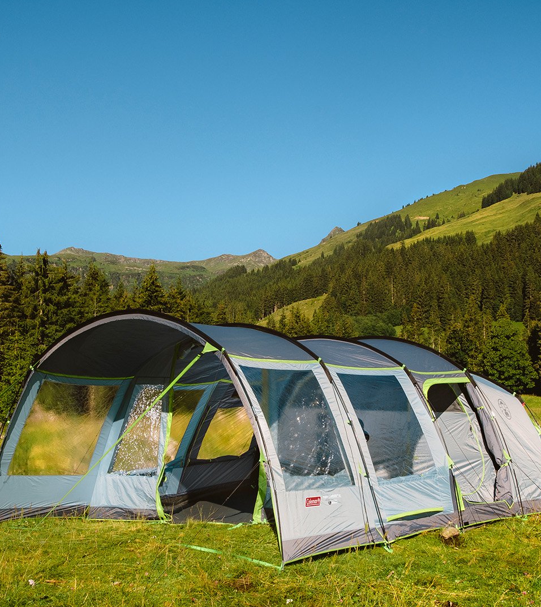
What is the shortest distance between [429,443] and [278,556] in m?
2.89

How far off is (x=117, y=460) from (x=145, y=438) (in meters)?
0.57

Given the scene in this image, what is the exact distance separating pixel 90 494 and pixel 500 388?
7.46 metres

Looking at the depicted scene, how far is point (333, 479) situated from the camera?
263 inches

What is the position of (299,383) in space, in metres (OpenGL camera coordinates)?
(0.41, -1.16, -7.35)

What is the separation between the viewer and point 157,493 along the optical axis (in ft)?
27.2

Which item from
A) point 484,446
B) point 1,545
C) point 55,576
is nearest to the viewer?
point 55,576

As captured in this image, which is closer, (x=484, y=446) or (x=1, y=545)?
(x=1, y=545)

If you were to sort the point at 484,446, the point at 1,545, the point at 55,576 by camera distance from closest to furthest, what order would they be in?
the point at 55,576 < the point at 1,545 < the point at 484,446

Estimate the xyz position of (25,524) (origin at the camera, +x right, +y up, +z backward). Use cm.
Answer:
(-370, -335, -761)

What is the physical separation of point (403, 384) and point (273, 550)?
10.6ft

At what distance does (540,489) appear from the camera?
27.9ft

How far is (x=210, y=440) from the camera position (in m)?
9.98

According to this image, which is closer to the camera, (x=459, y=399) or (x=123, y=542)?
(x=123, y=542)

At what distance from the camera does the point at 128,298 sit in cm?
5524

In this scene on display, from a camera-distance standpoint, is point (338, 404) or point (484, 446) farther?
point (484, 446)

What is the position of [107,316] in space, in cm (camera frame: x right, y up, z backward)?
(-250, -21, -791)

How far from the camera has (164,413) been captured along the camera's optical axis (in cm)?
912

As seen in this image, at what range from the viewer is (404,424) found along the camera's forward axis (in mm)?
7787

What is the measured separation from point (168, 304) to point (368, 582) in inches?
1807

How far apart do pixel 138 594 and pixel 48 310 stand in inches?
1604

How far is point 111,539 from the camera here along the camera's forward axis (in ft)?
22.9

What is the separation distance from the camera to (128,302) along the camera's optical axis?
54091 millimetres
